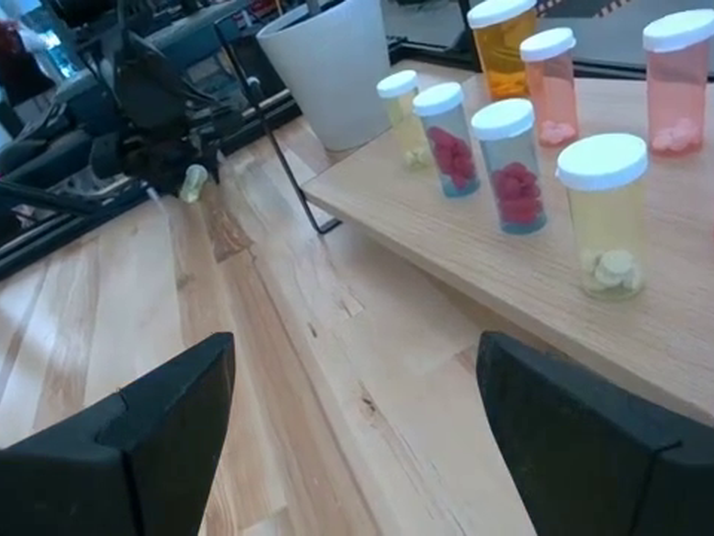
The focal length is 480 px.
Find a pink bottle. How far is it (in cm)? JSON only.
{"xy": [548, 46], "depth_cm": 26.8}
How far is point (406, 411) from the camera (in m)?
0.248
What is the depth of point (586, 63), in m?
0.429
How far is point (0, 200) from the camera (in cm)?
65.0
